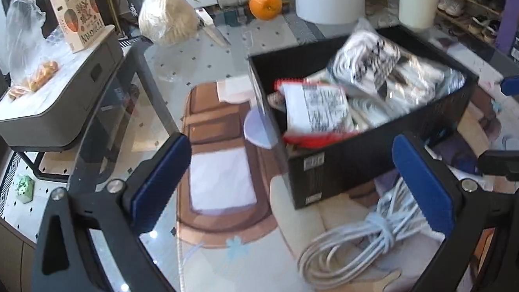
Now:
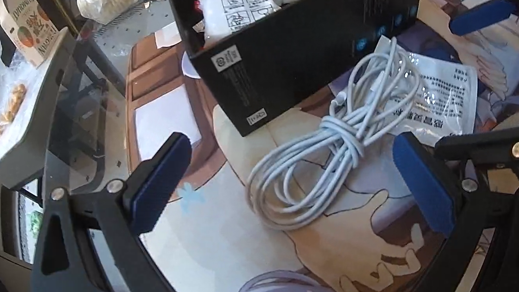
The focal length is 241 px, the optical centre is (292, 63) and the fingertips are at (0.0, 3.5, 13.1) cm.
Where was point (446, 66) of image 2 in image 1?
[470, 178]
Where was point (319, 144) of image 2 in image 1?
[363, 233]
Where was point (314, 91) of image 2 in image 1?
[361, 183]
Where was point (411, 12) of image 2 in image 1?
[453, 126]
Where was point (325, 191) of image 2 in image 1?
[356, 266]
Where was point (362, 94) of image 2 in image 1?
[400, 199]
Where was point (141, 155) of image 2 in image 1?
[191, 200]
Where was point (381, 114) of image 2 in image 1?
[415, 215]
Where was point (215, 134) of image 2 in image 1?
[270, 201]
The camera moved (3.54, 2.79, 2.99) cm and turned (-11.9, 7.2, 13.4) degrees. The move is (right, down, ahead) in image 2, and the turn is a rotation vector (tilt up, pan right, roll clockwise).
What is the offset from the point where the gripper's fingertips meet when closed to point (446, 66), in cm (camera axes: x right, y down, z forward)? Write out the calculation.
Same point in image 1: (470, 178)
Lens distortion: too large to triangulate
Depth by eye ≈ 14.1 cm
Right of the camera ≈ 10.5 cm
Down from the camera ≈ 0.2 cm
From the fingertips = (right, down, depth) - fingertips = (10.5, 0.2, 14.1) - (0.0, 3.5, 13.1) = (10.5, -3.3, 1.0) cm
Is that point where the fingertips would close? no
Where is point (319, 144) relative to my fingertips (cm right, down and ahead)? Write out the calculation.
Same point in image 1: (363, 233)
Lens distortion: too large to triangulate
Depth by eye ≈ 11.4 cm
Right of the camera ≈ 1.3 cm
Down from the camera ≈ 4.0 cm
From the fingertips = (right, down, depth) - fingertips = (1.3, 4.0, 11.4) - (0.0, 3.5, 13.1) = (1.3, 0.5, -1.7) cm
Is that point where the fingertips would close? yes
